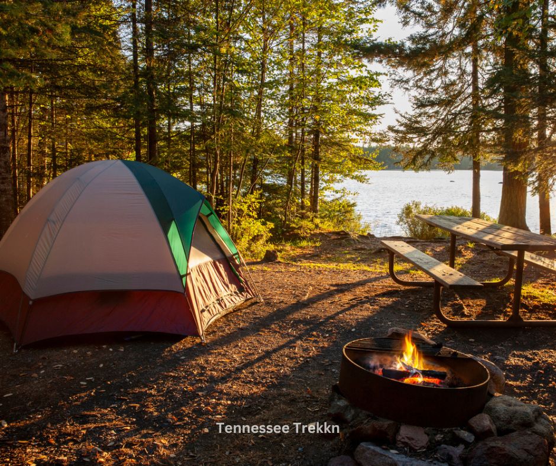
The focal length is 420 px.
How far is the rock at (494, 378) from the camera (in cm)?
355.3
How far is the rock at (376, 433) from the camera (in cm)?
275.0
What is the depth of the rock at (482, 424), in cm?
273.6
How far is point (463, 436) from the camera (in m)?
2.686
